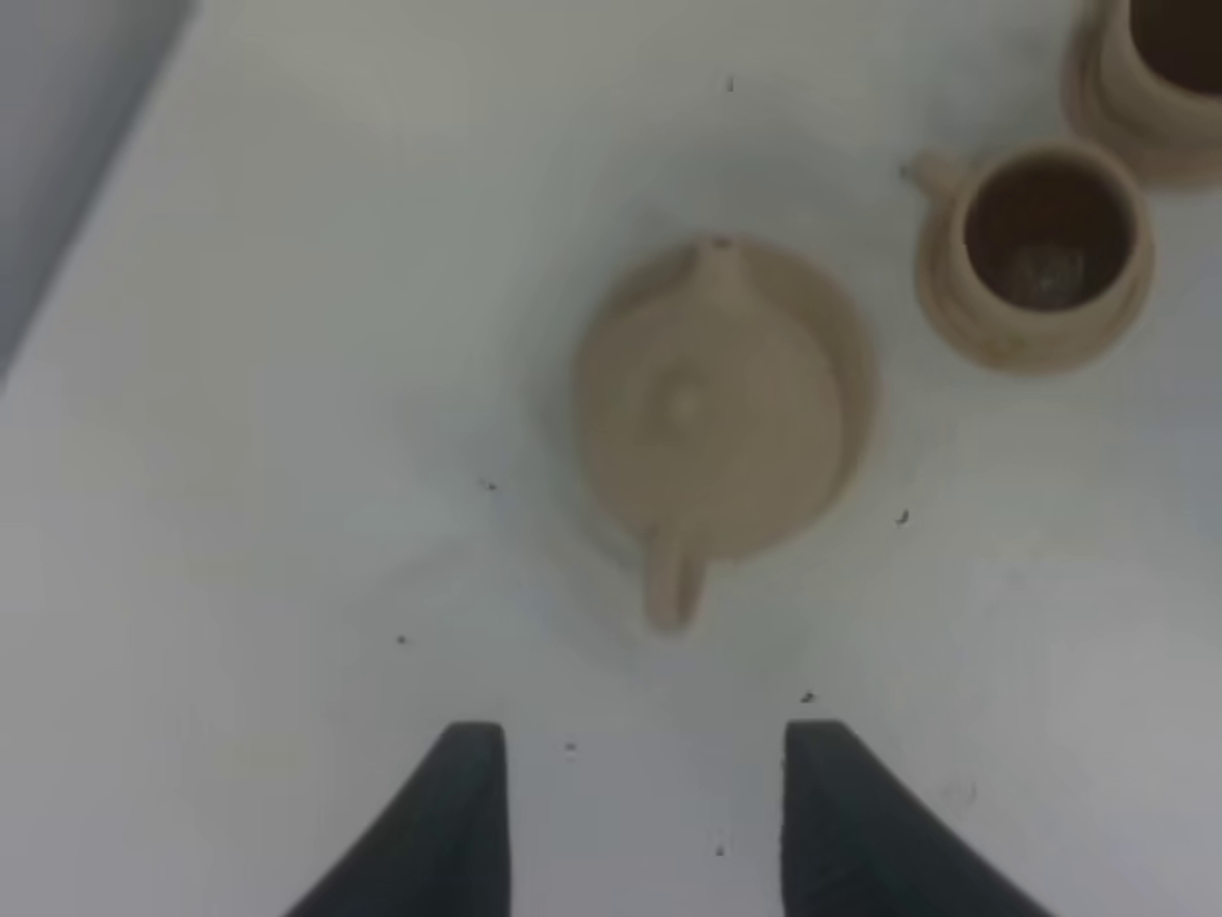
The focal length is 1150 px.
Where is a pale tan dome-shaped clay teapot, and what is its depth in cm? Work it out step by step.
Position in the image: (715, 430)
Endpoints: (618, 302), (776, 542)
Span in pixels = √((776 − 618)² + (542 − 302)²) = 287 px
Real span ≈ 10.0 cm
Depth = focal length × real span ÷ span in pixels = 1150 × 10.0 ÷ 287 = 40.1 cm
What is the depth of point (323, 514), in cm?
47.6
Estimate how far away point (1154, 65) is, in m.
0.35
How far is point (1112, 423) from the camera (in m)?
0.39
